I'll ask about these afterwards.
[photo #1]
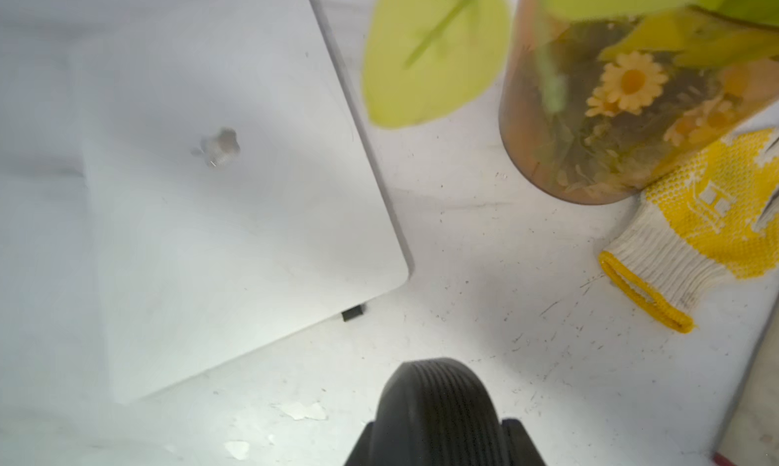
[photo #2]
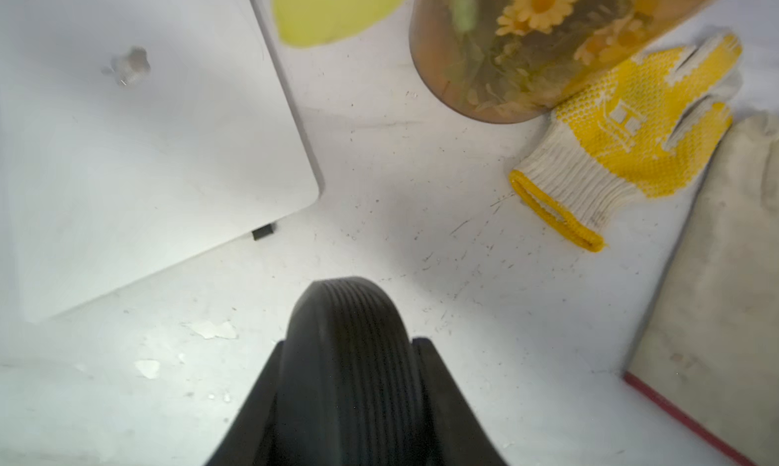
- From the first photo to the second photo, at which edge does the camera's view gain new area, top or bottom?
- bottom
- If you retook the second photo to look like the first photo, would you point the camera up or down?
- up
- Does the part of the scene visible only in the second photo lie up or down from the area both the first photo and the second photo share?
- down
